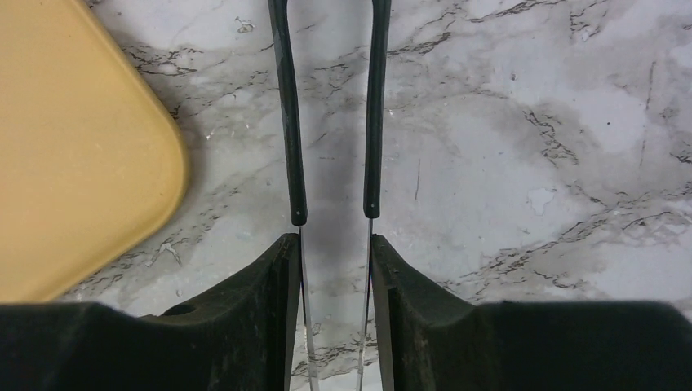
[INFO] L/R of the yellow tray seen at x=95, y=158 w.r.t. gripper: left
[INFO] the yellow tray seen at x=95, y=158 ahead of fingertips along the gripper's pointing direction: 2.6 centimeters
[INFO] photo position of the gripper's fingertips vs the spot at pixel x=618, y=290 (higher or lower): higher
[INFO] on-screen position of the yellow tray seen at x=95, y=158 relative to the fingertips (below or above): above
